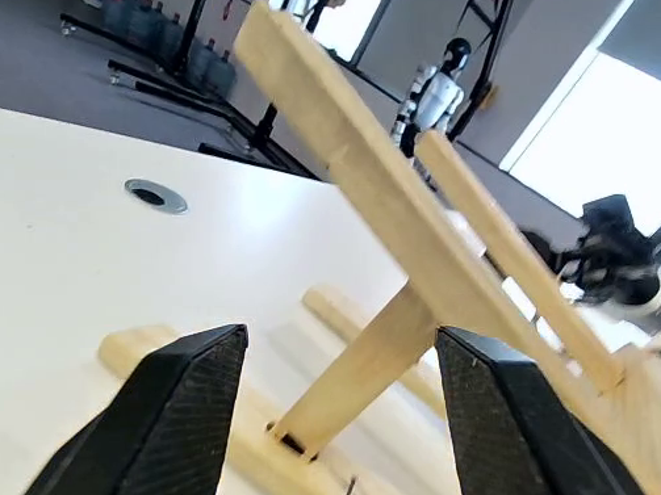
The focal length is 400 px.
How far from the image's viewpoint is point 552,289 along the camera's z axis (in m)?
0.292

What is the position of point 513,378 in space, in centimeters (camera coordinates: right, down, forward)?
(3.1, 2.2, 6.3)

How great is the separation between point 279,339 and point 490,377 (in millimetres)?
259

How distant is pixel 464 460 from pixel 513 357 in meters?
0.022

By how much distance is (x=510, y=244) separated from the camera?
0.302 meters

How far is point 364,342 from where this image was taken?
17.8cm

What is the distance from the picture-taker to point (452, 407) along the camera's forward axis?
8.1 cm

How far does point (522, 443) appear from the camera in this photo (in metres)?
0.053

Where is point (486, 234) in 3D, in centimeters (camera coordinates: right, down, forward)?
(12.2, -1.0, 30.8)

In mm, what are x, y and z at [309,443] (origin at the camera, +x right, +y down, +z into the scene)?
(-11, 101, 195)

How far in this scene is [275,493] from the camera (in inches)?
7.23

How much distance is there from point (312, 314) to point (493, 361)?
0.998 feet

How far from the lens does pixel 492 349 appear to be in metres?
0.073

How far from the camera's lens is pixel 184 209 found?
0.412 metres

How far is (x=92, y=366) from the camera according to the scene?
0.700 feet

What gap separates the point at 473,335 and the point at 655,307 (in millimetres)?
470

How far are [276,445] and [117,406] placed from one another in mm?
149

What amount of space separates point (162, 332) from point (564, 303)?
0.913 feet
